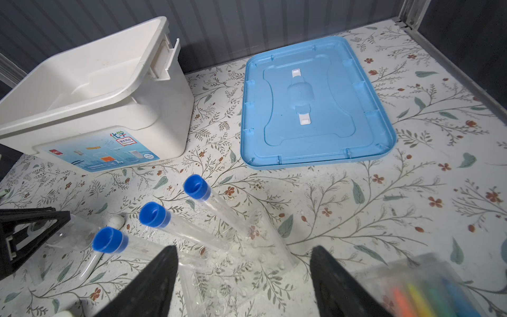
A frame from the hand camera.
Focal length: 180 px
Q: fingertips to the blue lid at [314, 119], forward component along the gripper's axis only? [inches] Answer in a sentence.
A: Along the gripper's pointing direction, the blue lid at [314, 119] lies ahead of the fingertips by 10.4 inches.
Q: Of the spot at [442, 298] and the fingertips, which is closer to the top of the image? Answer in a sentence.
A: The fingertips are closer to the top edge than the spot at [442, 298].
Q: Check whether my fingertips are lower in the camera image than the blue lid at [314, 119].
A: Yes.
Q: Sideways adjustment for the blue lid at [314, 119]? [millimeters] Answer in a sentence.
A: Measured left/right from the fingertips, the blue lid at [314, 119] sits 136 millimeters to the right.
